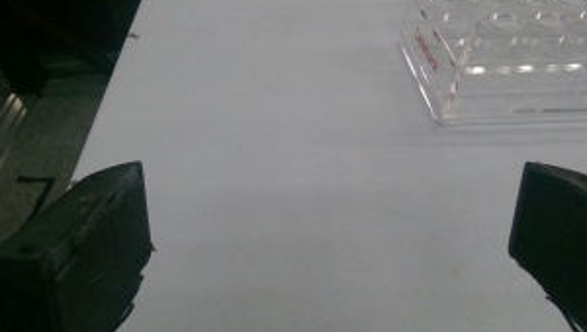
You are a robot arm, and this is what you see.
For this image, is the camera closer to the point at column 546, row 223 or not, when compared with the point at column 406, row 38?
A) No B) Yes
B

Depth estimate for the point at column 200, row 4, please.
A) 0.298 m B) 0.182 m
A

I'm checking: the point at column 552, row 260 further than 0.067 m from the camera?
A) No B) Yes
B

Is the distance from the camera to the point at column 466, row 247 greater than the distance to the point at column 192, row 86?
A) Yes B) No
B

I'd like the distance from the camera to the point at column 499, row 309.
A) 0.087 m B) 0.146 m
B

